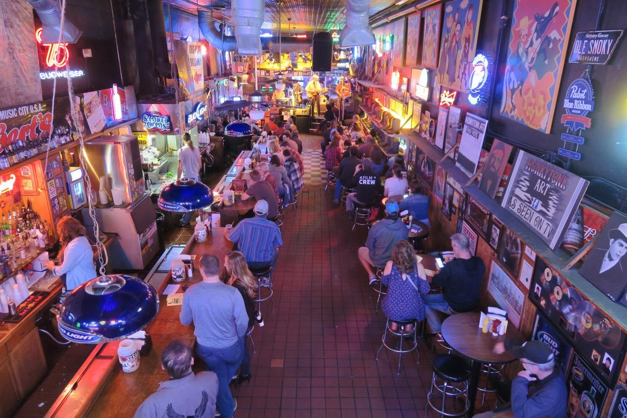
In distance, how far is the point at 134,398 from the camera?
129 inches

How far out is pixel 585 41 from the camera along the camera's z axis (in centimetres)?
308

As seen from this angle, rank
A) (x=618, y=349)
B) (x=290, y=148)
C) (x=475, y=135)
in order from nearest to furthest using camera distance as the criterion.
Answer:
(x=618, y=349)
(x=475, y=135)
(x=290, y=148)

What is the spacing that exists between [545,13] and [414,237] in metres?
3.39

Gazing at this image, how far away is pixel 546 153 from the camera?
3826 mm

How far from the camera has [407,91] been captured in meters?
9.36

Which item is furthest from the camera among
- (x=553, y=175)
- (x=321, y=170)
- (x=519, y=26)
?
(x=321, y=170)

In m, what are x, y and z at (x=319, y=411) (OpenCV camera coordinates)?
(0.06, 2.08, 4.36)

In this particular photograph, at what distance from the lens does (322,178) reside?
1246 centimetres

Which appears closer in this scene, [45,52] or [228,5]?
[45,52]

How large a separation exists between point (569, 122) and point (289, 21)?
13.4 m

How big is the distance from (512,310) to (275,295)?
3.36 metres

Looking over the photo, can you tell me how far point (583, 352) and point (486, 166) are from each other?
2.14 meters

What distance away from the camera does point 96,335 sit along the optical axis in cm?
233

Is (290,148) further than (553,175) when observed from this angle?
Yes

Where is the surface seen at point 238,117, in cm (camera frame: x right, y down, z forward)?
(-309, -378, 1750)

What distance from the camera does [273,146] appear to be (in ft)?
31.6

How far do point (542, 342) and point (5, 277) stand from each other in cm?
567

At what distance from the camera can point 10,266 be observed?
5023 mm

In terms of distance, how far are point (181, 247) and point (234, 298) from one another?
4.81 meters

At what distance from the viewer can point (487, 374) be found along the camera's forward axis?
453 centimetres

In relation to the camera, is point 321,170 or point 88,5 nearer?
point 88,5

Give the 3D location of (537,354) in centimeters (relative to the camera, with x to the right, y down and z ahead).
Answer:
(169, 109, 319)
